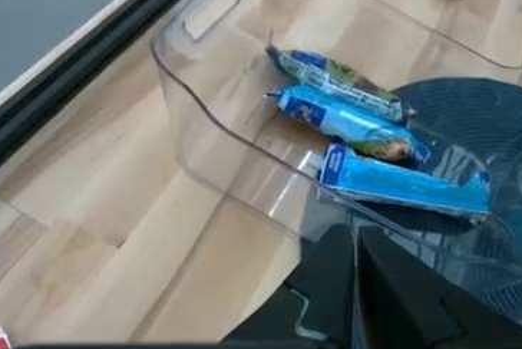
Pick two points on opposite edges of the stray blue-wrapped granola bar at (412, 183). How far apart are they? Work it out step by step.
Actual size ≈ 12.4 cm
Opposite edges: (323, 167), (488, 198)
Apparent size = √((488 - 323)² + (198 - 167)²) = 168 px
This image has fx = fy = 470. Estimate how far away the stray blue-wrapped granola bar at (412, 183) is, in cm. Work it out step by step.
Distance from the camera = focal length × actual size / apparent size = 470 × 12.4 / 168 = 34.7 cm
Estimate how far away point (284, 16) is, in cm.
43.4
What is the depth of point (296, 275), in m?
0.08
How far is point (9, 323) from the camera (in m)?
0.25
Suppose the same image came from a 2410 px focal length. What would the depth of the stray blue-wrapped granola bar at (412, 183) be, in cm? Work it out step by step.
Distance from the camera = focal length × actual size / apparent size = 2410 × 12.4 / 168 = 177.9 cm
